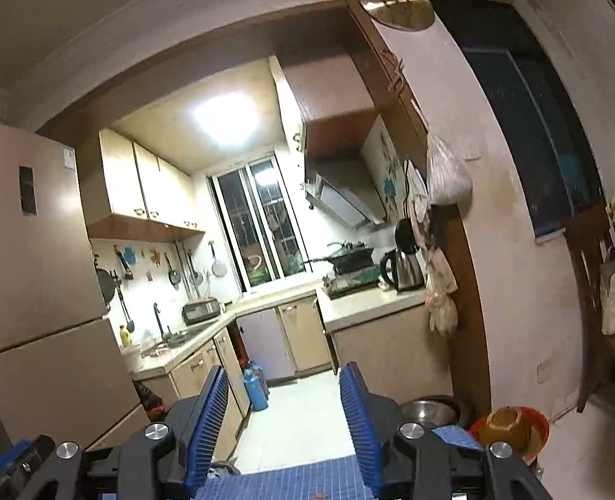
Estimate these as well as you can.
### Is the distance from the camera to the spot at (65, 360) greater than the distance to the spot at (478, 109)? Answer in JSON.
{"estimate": false}

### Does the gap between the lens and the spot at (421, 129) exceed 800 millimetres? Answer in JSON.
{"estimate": true}

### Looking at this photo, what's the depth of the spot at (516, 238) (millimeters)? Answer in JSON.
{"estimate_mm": 1040}

